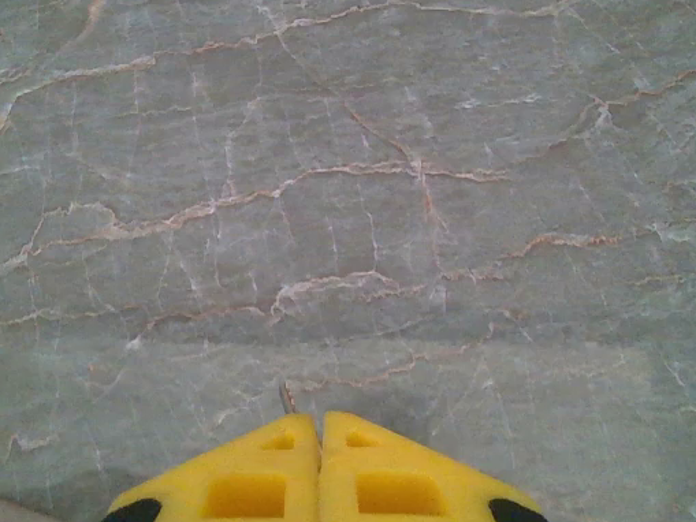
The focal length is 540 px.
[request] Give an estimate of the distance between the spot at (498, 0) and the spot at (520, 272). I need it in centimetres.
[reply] 11.0
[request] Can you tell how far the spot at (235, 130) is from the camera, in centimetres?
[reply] 19.5
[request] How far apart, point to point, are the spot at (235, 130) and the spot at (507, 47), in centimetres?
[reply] 10.6
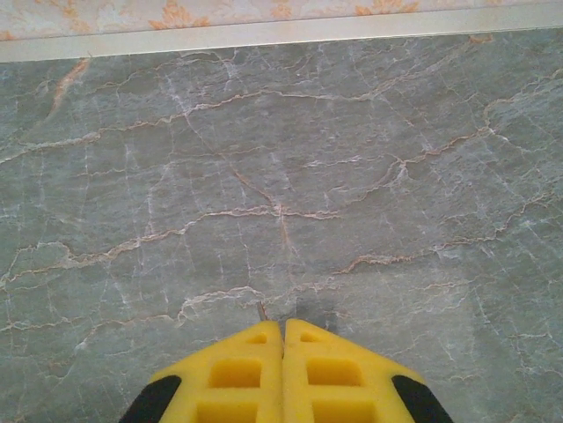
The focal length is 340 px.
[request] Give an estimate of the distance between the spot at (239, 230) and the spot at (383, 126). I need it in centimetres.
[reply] 9.6
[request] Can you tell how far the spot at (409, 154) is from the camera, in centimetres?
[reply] 18.2
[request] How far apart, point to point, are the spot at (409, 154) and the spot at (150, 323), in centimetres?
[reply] 15.5
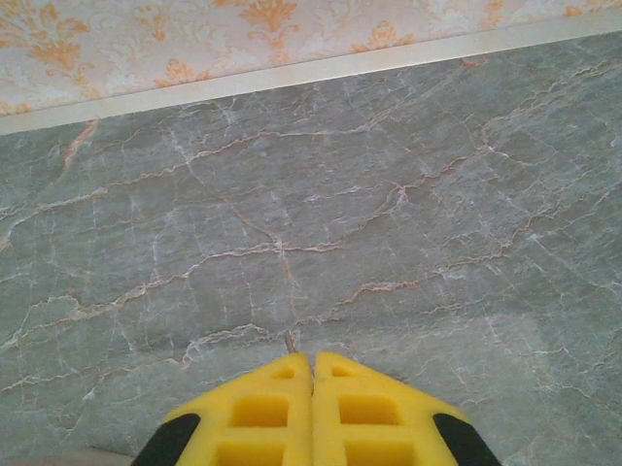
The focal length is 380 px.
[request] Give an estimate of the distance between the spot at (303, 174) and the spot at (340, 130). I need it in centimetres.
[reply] 3.5
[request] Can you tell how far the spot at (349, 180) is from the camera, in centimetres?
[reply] 20.4
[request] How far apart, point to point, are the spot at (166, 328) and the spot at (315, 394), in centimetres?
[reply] 13.5
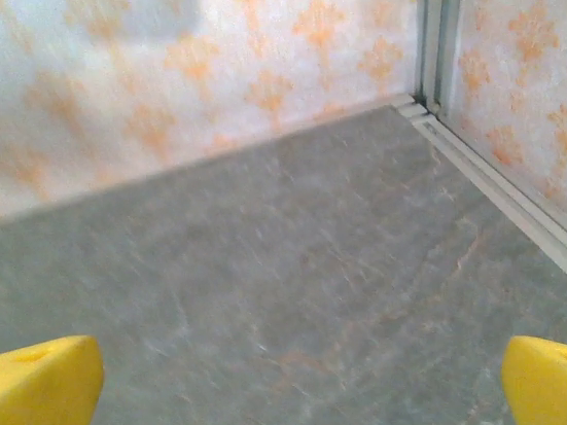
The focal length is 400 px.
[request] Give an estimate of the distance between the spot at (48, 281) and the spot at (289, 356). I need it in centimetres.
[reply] 23.2
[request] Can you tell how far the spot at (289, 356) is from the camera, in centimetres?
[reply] 27.2
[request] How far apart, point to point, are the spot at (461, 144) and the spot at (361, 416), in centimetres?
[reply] 30.0
